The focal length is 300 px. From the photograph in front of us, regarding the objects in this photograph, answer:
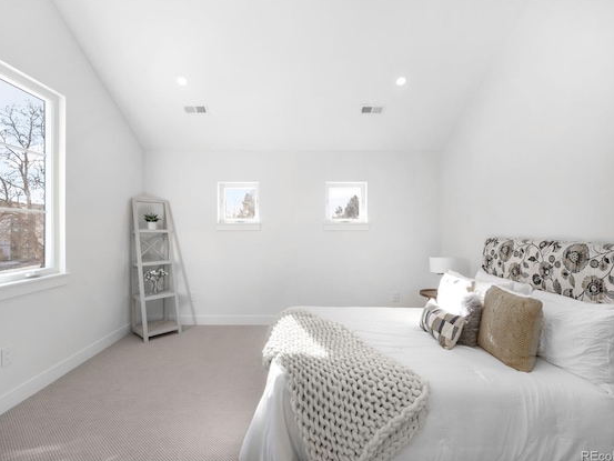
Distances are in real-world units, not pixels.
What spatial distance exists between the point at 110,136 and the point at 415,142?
344 centimetres

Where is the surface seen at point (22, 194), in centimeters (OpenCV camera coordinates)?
(-213, -27, 220)

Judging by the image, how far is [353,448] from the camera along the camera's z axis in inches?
52.3

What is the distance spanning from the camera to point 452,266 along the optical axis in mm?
3177

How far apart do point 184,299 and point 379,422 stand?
3.08 metres

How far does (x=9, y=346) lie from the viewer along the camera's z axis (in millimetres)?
1984

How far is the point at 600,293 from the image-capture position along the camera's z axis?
5.57ft

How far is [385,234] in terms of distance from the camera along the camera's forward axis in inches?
153

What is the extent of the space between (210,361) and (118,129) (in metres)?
2.62

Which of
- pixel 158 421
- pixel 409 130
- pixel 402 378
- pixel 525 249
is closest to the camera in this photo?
pixel 402 378

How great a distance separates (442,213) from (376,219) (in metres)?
0.81

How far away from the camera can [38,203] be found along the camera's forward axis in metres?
2.33

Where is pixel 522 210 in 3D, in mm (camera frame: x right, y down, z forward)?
(1753, -163, 2527)

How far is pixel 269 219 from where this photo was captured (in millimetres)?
3839

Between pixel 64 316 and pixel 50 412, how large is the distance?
790 millimetres

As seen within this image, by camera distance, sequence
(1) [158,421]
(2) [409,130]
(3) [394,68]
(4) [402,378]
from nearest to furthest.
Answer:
(4) [402,378], (1) [158,421], (3) [394,68], (2) [409,130]

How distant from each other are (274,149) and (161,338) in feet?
8.48

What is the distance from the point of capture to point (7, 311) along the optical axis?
197 centimetres

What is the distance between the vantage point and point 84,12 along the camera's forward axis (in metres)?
2.42

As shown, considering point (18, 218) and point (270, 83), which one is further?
point (270, 83)

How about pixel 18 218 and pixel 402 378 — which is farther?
pixel 18 218

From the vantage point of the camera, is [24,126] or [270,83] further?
[270,83]

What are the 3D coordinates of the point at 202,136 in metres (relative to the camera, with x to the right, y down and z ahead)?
(-1.26, -1.13, 3.60)
